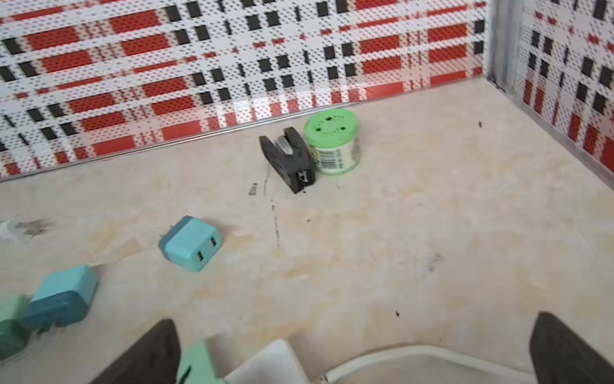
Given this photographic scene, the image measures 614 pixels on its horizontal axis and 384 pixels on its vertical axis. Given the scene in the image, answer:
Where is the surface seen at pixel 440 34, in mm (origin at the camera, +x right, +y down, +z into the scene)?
(226, -247, 544)

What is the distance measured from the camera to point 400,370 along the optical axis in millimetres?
268

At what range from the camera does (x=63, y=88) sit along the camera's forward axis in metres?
0.59

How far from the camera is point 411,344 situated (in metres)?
0.28

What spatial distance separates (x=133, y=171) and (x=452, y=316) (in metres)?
0.47

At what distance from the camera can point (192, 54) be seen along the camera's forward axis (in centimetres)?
56.6

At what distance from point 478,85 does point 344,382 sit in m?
0.45

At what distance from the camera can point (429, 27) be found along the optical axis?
0.54 metres

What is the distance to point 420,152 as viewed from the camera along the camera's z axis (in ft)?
1.42

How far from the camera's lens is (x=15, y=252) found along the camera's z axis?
1.547 feet

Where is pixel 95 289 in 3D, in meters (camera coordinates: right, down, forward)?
(-0.205, 0.085, 0.397)

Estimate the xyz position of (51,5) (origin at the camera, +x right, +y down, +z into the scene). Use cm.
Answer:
(-35.0, -24.5, 50.8)

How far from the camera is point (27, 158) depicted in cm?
65.9

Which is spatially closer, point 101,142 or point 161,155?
point 161,155

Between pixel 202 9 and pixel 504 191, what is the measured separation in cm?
47.6

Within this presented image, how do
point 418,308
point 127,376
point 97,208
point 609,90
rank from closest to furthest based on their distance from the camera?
1. point 127,376
2. point 418,308
3. point 609,90
4. point 97,208

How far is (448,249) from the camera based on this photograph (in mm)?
326

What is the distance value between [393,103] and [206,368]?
40.8 centimetres

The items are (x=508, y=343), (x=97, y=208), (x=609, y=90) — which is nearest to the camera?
(x=508, y=343)

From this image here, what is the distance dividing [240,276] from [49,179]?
40.1cm

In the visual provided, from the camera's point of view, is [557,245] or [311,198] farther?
[311,198]

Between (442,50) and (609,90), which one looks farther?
(442,50)

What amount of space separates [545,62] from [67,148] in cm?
78.6
